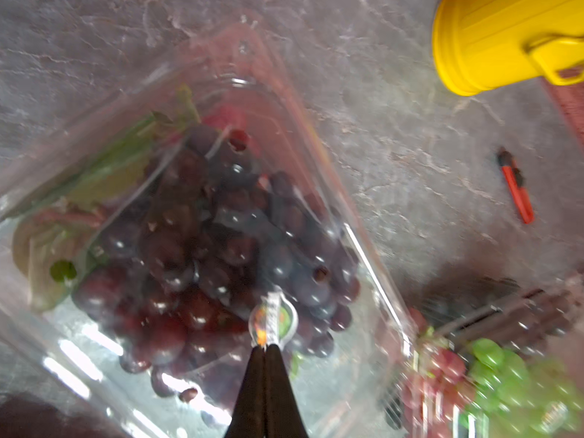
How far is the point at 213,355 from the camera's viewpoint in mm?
121

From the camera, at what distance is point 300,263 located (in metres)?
0.12

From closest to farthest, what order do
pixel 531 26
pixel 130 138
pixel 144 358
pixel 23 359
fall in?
pixel 130 138, pixel 144 358, pixel 23 359, pixel 531 26

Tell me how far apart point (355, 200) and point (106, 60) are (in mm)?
201

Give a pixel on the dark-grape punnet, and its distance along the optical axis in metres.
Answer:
(181, 246), 0.097 metres

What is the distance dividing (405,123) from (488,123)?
110 mm

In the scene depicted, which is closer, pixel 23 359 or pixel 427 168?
pixel 23 359

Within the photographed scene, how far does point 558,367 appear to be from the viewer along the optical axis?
0.845ft

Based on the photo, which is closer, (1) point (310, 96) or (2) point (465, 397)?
(1) point (310, 96)

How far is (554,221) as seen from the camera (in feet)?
1.17

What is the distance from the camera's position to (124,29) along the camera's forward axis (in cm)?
13.7

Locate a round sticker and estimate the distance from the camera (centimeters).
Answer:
(272, 319), 10.4 centimeters

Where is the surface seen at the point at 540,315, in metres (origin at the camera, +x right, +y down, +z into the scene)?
(0.213, 0.078, 0.242)

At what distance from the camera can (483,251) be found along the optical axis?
308 millimetres

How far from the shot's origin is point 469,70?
0.738 feet

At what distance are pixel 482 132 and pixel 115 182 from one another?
0.33 m

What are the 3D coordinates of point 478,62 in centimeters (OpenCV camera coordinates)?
(14.7, -11.8, 21.5)

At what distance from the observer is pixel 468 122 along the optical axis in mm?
268

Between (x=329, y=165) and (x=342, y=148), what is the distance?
0.02 metres
